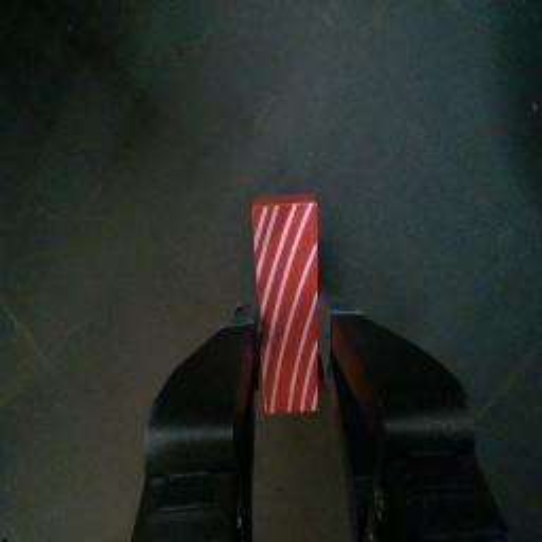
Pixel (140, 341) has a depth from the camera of 0.184 m.
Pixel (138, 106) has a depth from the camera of 0.170 m.
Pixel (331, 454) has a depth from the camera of 0.176 m.
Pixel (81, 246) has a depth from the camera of 0.184 m.
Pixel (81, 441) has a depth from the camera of 0.197 m.
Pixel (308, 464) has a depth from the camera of 0.178 m.
